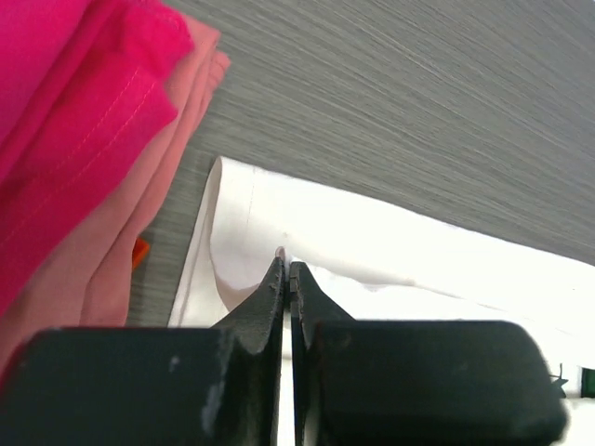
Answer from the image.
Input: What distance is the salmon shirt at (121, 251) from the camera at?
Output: The salmon shirt at (121, 251) sits about 0.154 m away.
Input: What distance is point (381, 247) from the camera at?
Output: Point (381, 247) sits about 0.245 m away.
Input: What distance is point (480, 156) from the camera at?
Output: Point (480, 156) sits about 0.308 m away.
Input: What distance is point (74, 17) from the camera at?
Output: Point (74, 17) sits about 0.104 m away.
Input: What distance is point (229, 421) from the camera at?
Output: Point (229, 421) sits about 0.042 m away.
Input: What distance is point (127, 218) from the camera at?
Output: Point (127, 218) sits about 0.149 m away.
